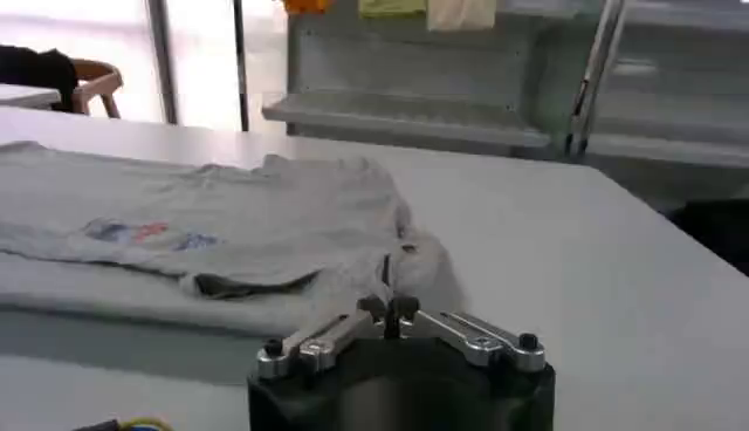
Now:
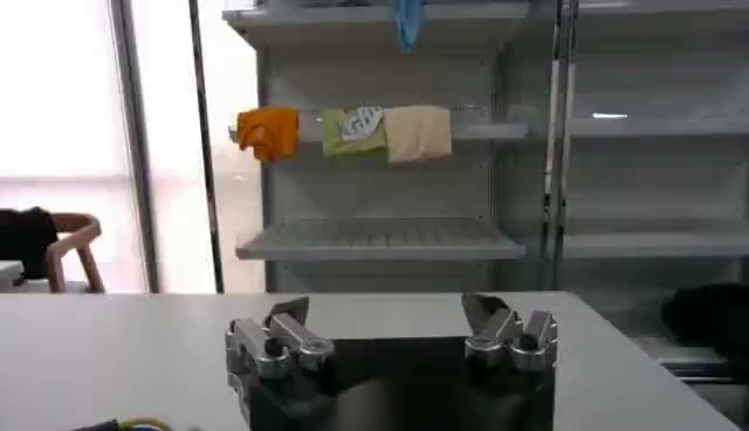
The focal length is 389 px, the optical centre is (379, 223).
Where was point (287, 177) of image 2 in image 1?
[313, 45]
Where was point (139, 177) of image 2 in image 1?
[157, 24]
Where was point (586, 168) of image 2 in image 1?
[630, 66]
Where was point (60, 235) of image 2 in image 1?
[80, 83]
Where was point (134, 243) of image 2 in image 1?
[154, 99]
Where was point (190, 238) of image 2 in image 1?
[210, 100]
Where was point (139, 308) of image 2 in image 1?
[182, 134]
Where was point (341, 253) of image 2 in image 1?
[365, 123]
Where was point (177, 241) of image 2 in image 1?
[197, 102]
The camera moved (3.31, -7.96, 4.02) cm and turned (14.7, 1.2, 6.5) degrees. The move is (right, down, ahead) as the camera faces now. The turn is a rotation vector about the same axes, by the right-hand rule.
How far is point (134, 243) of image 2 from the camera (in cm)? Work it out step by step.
Same point in image 1: (154, 99)
Lens distortion: small
Without the rotation = (154, 99) rotated by (-14.7, -1.2, -6.5) degrees = (145, 227)
Shift in y = 227 - 243 = -16 px
Pixels from centre = 227 - 223 = 4 px
Depth = (focal length * move down - pixels from centre * move ahead) / shift = (389 * (-7.96) - 4 * 4.02) / (-16) = (-3096.44 - 16.08) / (-16) = -3112.52 / (-16) = 194.5 cm
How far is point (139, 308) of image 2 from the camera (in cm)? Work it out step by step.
Same point in image 1: (182, 134)
Lens distortion: small
Without the rotation = (182, 134) rotated by (-14.7, -1.2, -6.5) degrees = (172, 258)
Shift in y = 258 - 308 = -50 px
Pixels from centre = 258 - 223 = 35 px
Depth = (focal length * move down - pixels from centre * move ahead) / shift = (389 * (-7.96) - 35 * 4.02) / (-50) = (-3096.44 - 140.7) / (-50) = -3237.14 / (-50) = 64.7 cm
